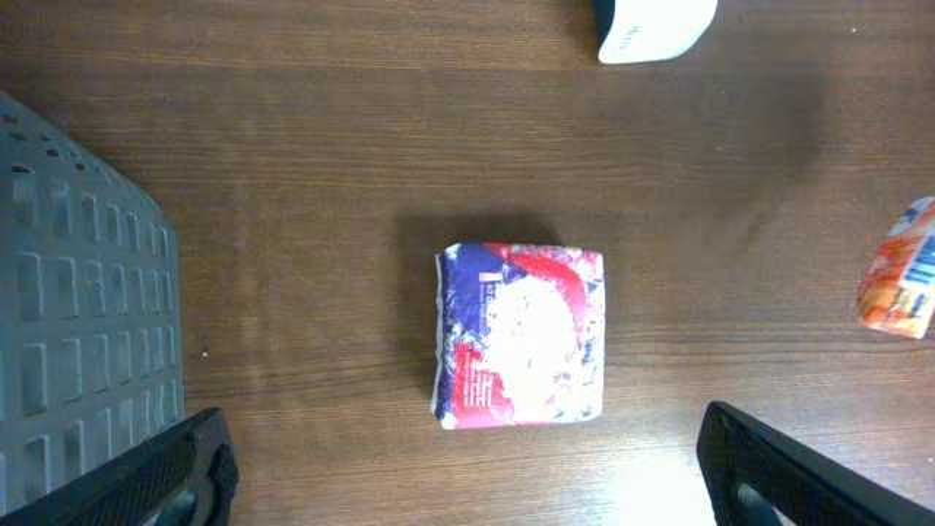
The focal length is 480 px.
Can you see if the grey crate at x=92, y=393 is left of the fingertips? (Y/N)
Y.

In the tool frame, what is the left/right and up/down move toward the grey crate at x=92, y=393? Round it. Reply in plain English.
It's 18 centimetres to the left and 9 centimetres down in the gripper's frame.

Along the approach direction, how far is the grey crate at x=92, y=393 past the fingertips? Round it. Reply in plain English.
It's 11 centimetres.

